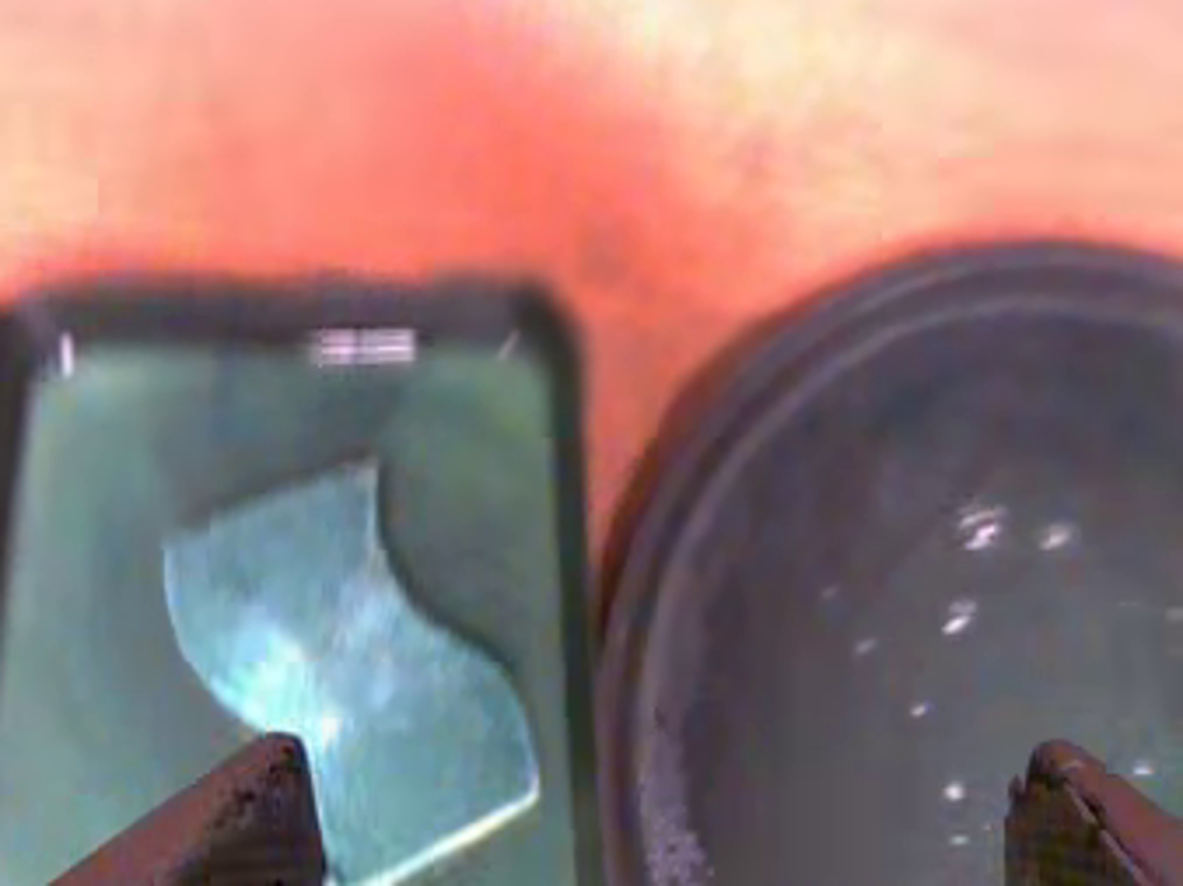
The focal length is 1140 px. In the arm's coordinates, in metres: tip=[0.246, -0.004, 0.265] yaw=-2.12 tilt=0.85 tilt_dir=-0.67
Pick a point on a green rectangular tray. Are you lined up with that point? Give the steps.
Green rectangular tray: pixel (103, 537)
Spot straight below the gripper: (532, 838)
Offset right in the image ≈ -0.140 m
Offset up in the image ≈ 0.087 m
Image right, in the arm's axes = (cos(yaw), sin(yaw)) = (cos(-2.12), sin(-2.12)) = (-0.522, -0.853)
Image up, in the arm's axes = (-sin(yaw), cos(yaw)) = (0.853, -0.522)
Move = offset right · image right + offset up · image up = -0.140 · (-0.522, -0.853) + 0.087 · (0.853, -0.522) = (0.147, 0.074) m
New position = tip + move = (0.246, -0.004) + (0.147, 0.074) = (0.393, 0.070) m
Length of the move = √(0.147² + 0.074²) = 0.165 m
Lined up (within 0.02 m)? 0.165 ≥ 0.02, so no
